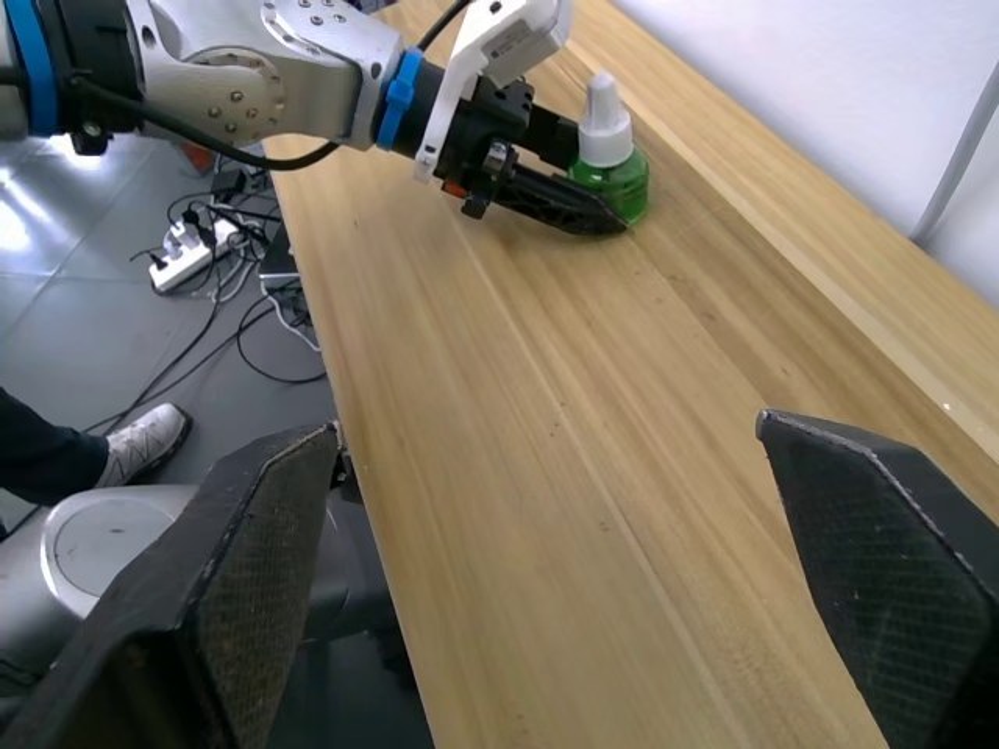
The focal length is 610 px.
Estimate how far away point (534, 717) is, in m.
0.25
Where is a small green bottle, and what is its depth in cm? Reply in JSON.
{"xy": [612, 167], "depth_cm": 34.4}
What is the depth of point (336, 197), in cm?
45.4
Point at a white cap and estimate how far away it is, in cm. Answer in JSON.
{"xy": [604, 128], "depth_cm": 32.9}
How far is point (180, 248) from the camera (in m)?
1.39
